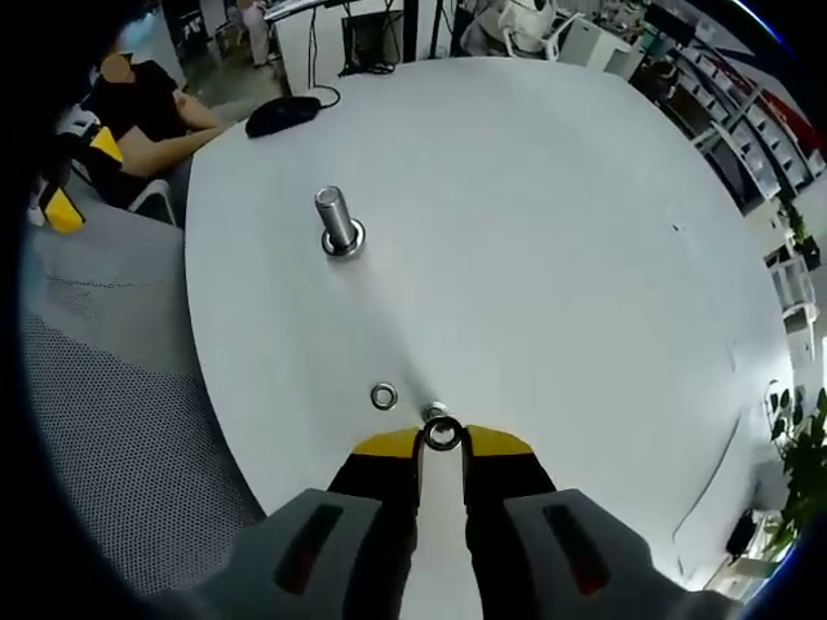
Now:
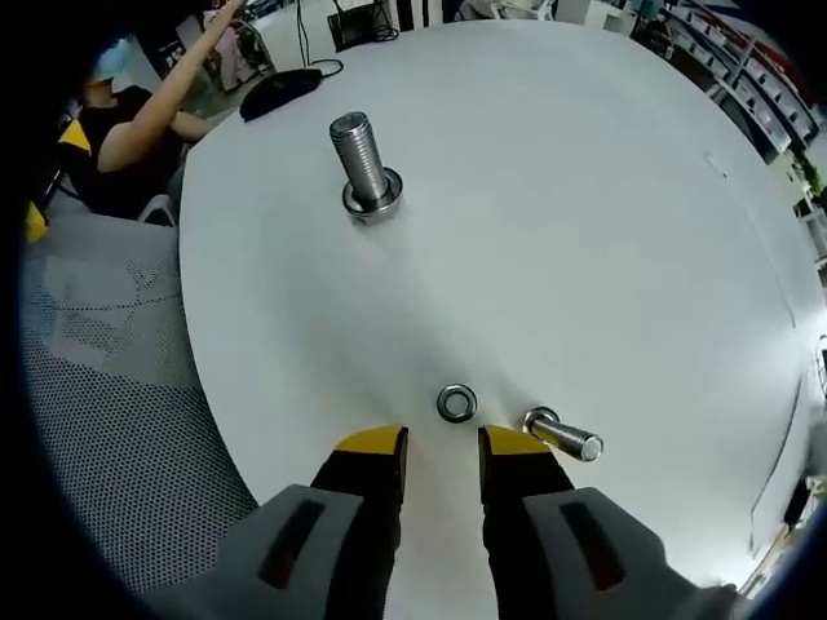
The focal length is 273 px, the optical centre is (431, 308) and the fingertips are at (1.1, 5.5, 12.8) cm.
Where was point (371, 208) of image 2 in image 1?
[342, 251]
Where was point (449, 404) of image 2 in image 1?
[378, 396]
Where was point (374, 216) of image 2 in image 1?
[344, 256]
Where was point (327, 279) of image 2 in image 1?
[305, 299]
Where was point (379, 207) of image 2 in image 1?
[348, 251]
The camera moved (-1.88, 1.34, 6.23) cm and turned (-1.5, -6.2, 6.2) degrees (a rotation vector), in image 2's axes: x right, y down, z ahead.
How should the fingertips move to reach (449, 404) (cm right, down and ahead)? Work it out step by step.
Match in image 1: (378, 396)
Lens distortion: too large to triangulate
Depth ≈ 13.0 cm
Right of the camera ≈ 0.9 cm
Down from the camera ≈ 4.8 cm
From the fingertips = (right, down, depth) - fingertips = (0.9, 4.8, 13.0) - (1.1, 5.5, 12.8) = (-0.2, -0.7, 0.2) cm
Would closing now pinch that exact spot? yes
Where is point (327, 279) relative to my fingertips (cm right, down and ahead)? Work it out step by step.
Match in image 1: (305, 299)
Lens distortion: too large to triangulate
Depth ≈ 15.2 cm
Right of the camera ≈ -6.1 cm
Down from the camera ≈ -1.7 cm
From the fingertips = (right, down, depth) - fingertips = (-6.1, -1.7, 15.2) - (1.1, 5.5, 12.8) = (-7.2, -7.2, 2.4) cm
Would closing now pinch that exact spot? no
